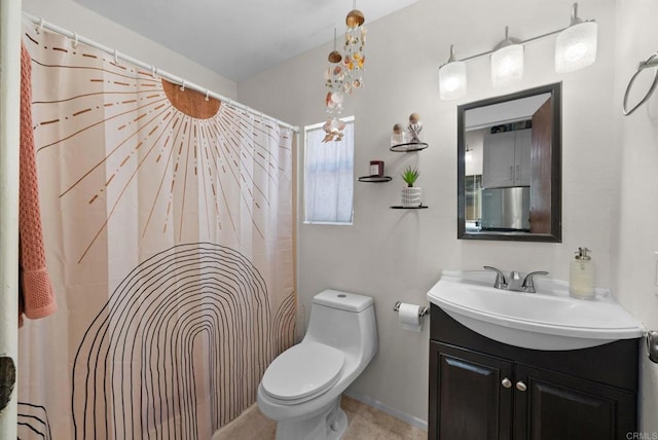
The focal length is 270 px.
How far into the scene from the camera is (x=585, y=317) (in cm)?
104

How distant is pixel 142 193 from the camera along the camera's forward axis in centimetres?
123

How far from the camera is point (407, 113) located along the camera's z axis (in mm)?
1579

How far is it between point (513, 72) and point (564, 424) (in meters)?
1.41

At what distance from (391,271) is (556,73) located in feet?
4.09

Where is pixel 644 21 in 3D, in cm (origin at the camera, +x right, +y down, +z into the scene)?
(105, -66, 90)

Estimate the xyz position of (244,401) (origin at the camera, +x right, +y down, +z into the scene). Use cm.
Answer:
(-54, 115, 171)

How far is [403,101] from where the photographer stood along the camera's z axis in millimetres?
1589

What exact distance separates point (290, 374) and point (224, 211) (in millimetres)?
952

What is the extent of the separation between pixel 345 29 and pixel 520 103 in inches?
44.8

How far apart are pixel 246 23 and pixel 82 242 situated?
1.53 metres

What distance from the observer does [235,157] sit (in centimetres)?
162

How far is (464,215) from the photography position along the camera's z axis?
1421mm

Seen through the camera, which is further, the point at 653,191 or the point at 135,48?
the point at 135,48

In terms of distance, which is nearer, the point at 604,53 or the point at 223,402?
the point at 604,53

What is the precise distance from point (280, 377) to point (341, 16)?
2.05m

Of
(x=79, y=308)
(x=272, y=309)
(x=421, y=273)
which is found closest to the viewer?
(x=79, y=308)

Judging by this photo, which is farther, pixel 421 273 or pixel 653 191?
pixel 421 273

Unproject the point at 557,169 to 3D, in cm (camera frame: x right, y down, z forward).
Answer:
(103, -23, 121)

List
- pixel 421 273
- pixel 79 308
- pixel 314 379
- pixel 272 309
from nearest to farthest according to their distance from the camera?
pixel 79 308, pixel 314 379, pixel 421 273, pixel 272 309

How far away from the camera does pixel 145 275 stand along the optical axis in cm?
125

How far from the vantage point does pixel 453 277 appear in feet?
4.70

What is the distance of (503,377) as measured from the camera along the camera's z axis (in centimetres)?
105
